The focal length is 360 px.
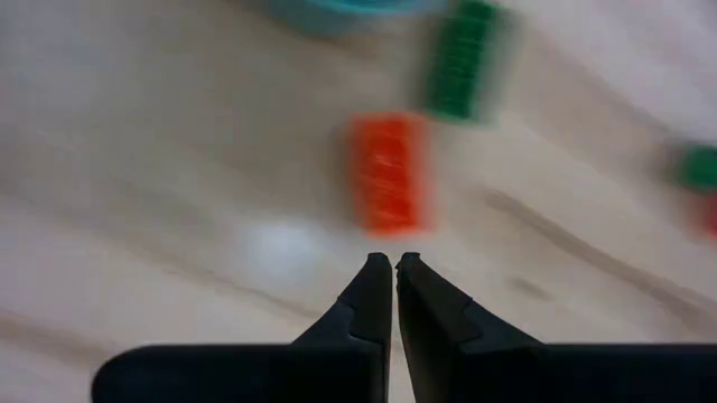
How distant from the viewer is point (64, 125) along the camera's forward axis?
0.565 ft

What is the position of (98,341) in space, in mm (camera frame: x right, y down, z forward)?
(-140, 73, 191)

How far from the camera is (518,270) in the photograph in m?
0.250

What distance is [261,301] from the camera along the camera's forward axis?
209mm

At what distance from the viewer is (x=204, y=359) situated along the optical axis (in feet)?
0.116

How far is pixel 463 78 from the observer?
19.5 centimetres

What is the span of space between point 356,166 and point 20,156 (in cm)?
16.3

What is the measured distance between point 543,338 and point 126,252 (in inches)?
10.99

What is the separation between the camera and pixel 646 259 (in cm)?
27.9

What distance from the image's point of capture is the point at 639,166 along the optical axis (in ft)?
0.860

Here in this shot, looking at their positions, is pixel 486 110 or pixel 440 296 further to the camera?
pixel 486 110

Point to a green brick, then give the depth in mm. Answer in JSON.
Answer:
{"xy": [464, 62], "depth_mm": 193}

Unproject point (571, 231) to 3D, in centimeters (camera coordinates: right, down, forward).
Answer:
(15.0, 1.9, 25.6)

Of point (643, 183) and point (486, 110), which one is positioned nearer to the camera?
point (486, 110)

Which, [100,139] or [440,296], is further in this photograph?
[100,139]

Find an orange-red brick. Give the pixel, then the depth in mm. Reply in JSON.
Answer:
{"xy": [388, 174], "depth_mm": 193}

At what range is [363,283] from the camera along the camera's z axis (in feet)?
0.271

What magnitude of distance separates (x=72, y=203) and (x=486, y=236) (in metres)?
0.235

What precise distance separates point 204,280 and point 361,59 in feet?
0.492
